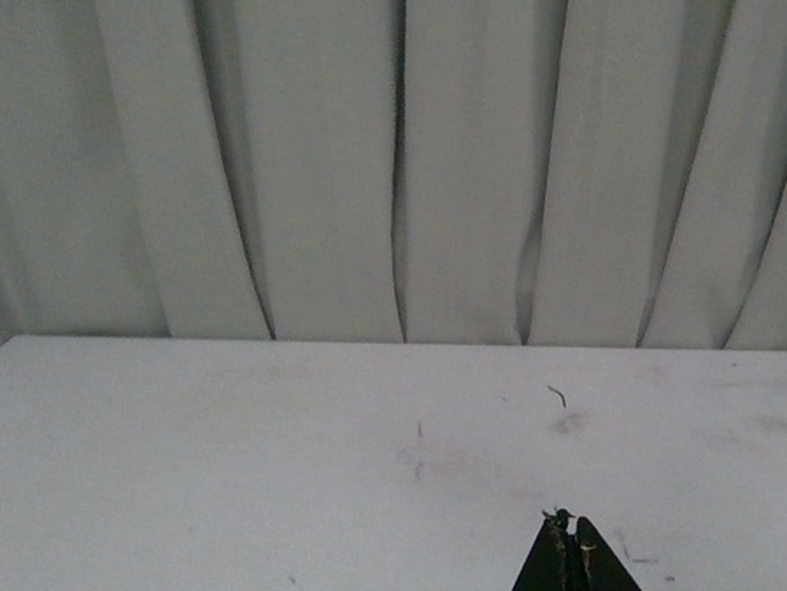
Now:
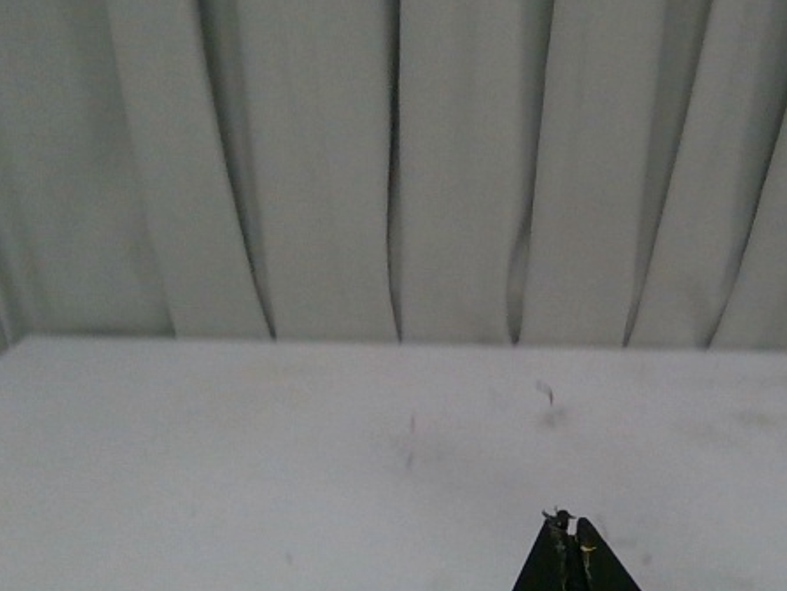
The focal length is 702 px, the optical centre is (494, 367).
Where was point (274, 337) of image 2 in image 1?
[273, 338]
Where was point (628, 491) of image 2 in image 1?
[647, 504]
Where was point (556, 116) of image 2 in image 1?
[570, 108]
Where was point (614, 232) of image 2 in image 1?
[629, 229]
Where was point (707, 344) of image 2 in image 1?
[724, 344]
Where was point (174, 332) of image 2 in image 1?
[169, 333]
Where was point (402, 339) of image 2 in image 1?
[407, 339]
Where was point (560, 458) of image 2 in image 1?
[574, 468]
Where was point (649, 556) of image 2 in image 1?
[672, 575]
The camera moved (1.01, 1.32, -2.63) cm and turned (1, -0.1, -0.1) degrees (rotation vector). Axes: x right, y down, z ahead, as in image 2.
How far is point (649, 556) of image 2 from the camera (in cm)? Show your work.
Match in image 1: (672, 575)
Lens distortion: small
With the camera's turn undone = (672, 575) rotated by (-1, 0.1, 0.1) degrees = (674, 589)
Shift in y = 589 - 556 = 33 px
Pixels from centre = 589 - 367 = 222 px
Depth = (focal length * move down - pixels from centre * move ahead) / shift = (702 * 1.32 - 222 * (-2.63)) / 33 = (926.64 - (-583.86)) / 33 = 1510.5 / 33 = 45.8 cm
